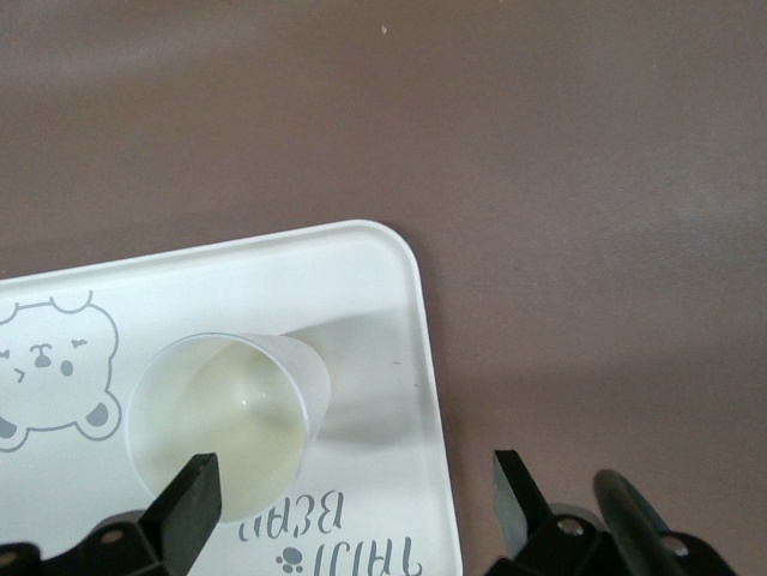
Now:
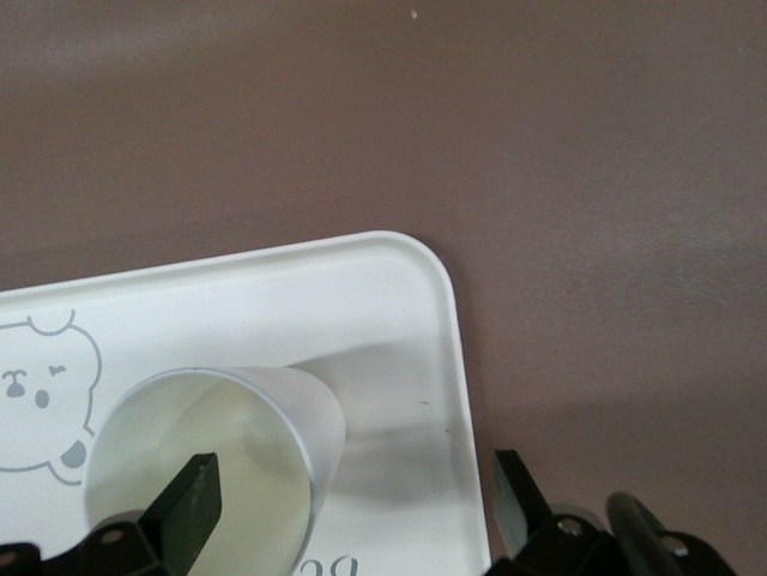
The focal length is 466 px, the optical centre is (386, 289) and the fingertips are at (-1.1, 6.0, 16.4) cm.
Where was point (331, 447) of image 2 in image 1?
[318, 401]
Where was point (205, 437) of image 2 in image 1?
[214, 395]
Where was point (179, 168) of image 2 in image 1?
[179, 165]
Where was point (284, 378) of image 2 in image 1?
[280, 343]
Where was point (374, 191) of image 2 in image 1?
[351, 185]
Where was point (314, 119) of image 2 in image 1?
[298, 121]
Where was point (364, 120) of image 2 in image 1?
[342, 123]
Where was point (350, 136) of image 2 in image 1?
[330, 137]
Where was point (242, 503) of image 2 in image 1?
[246, 446]
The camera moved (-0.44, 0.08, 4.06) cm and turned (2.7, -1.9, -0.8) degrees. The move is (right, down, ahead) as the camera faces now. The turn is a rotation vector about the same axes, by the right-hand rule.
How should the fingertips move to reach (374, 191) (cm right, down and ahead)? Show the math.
Same point in image 1: (351, 185)
Lens distortion: small
Corrected for the turn = (351, 185) rotated by (-2.7, 1.9, 0.8) degrees = (368, 208)
Shift in y = 208 - 191 = 17 px
Pixels from centre = 208 - 289 = -81 px
Depth = (focal length * move down - pixels from centre * move ahead) / shift = (466 * 0.08 - (-81) * 4.06) / 17 = (37.28 - (-328.86)) / 17 = 366.14 / 17 = 21.5 cm
Right of the camera = (x - centre x) * depth / focal length = (374 - 386) * 21.5 / 466 = -0.6 cm
Down from the camera = (y - centre y) * depth / focal length = (191 - 289) * 21.5 / 466 = -4.5 cm
Offset = (right, down, depth) - fingertips = (-0.6, -4.5, 21.5) - (-1.1, 6.0, 16.4) = (0.5, -10.5, 5.1) cm
Between the fingers? no
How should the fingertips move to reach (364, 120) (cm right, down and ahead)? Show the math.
Same point in image 1: (342, 123)
Lens distortion: small
Corrected for the turn = (342, 123) rotated by (-2.7, 1.9, 0.8) degrees = (360, 147)
Shift in y = 147 - 120 = 27 px
Pixels from centre = 147 - 289 = -142 px
Depth = (focal length * move down - pixels from centre * move ahead) / shift = (466 * 0.08 - (-142) * 4.06) / 27 = (37.28 - (-576.52)) / 27 = 613.8 / 27 = 22.7 cm
Right of the camera = (x - centre x) * depth / focal length = (364 - 386) * 22.7 / 466 = -1.1 cm
Down from the camera = (y - centre y) * depth / focal length = (120 - 289) * 22.7 / 466 = -8.2 cm
Offset = (right, down, depth) - fingertips = (-1.1, -8.2, 22.7) - (-1.1, 6.0, 16.4) = (0.0, -14.2, 6.3) cm
Between the fingers? no
